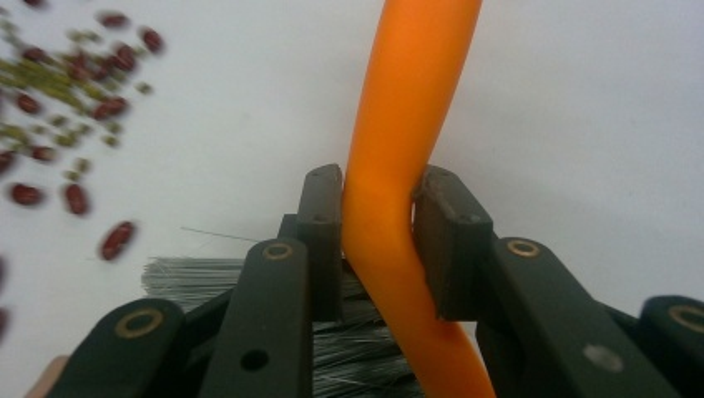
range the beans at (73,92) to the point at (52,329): 10.4 centimeters.
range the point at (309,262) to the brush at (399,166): 3.1 centimeters.
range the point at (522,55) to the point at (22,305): 22.9 centimeters.
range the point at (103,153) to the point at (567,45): 21.2 centimeters.
